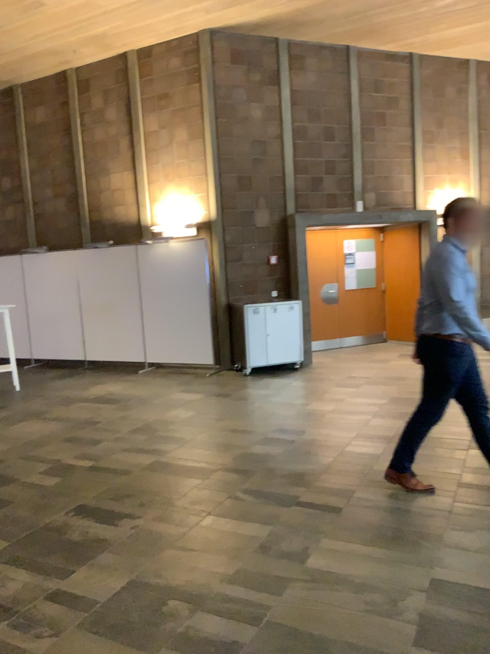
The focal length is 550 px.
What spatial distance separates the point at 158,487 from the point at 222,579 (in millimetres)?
1261

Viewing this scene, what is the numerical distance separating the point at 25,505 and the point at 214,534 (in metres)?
1.42

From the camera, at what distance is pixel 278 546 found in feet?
9.61

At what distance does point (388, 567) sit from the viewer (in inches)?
106

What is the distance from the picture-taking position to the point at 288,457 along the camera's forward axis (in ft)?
14.0

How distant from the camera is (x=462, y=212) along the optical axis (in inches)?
127

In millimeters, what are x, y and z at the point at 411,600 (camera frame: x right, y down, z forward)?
(731, 1218, 2418)

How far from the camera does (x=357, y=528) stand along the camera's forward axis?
308cm

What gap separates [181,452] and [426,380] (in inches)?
83.0

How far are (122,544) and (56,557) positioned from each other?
13.9 inches

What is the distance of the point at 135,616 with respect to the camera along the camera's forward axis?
243cm

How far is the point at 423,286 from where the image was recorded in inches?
131

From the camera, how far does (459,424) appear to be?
14.4 feet

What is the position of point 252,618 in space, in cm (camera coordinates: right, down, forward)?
(3, 127, 236)

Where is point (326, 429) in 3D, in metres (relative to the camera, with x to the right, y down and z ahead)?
(0.72, 0.93, 4.89)

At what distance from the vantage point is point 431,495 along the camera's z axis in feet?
11.3
